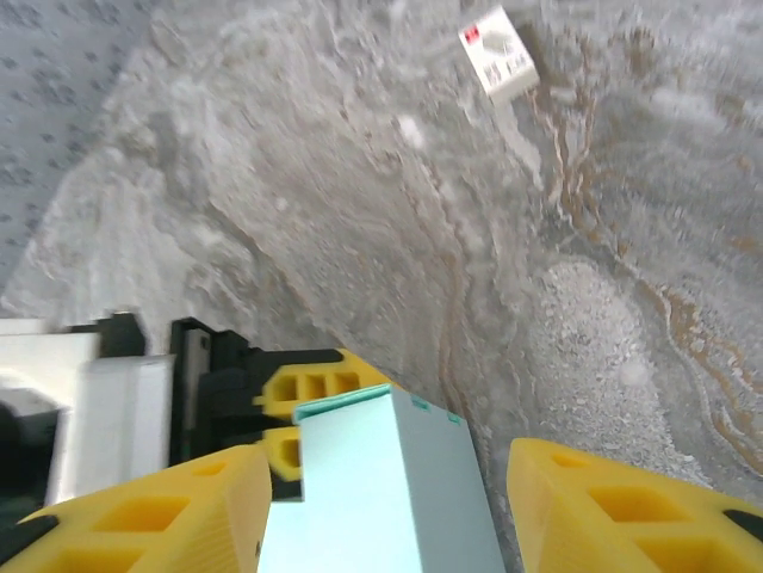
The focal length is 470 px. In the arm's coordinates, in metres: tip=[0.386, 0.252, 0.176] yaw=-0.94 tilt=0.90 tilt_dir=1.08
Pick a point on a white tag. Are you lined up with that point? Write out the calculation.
White tag: at (498, 51)
Where the gripper would land, going straight down: (545, 456)
Error right in the picture ~ 0.008 m, ignoring height (the point only appears left of the landing spot because of the viewpoint)
Error up in the picture ~ 0.227 m
Picture right, in the arm's axes = (cos(yaw), sin(yaw)) = (cos(-0.94), sin(-0.94)) = (0.590, -0.808)
Picture up, in the arm's axes = (-sin(yaw), cos(yaw)) = (0.808, 0.590)
Move = error right * picture right + error up * picture up = 0.008 * (0.590, -0.808) + 0.227 * (0.808, 0.590) = (0.188, 0.127) m
Target = tip + move = (0.386, 0.252) + (0.188, 0.127) = (0.574, 0.379) m
Distance to move = sqrt(0.188**2 + 0.127**2) = 0.227 m
Lined up (within 0.02 m)? 0.227 >= 0.02, so no
